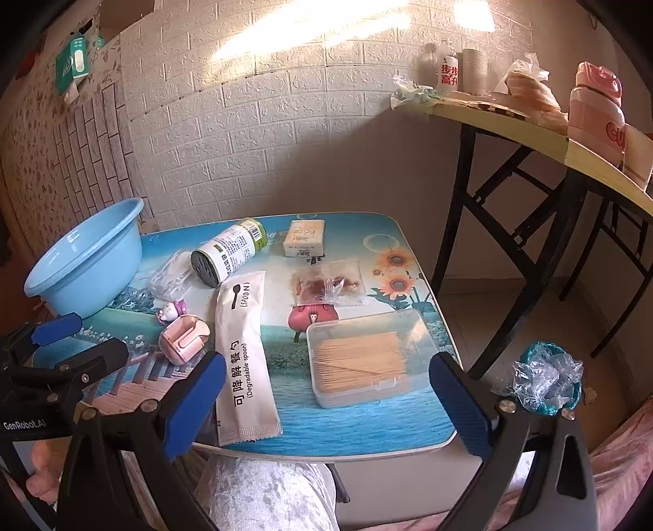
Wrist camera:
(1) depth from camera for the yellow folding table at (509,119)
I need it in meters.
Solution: Roughly 0.167 m.
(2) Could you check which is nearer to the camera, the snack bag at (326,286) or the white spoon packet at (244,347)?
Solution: The white spoon packet is in front.
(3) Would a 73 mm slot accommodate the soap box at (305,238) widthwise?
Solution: yep
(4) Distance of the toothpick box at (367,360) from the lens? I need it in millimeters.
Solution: Roughly 180 mm.
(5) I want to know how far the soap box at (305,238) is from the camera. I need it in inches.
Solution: About 12.0 in.
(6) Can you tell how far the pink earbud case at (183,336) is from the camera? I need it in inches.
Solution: Roughly 7.2 in from the viewpoint.
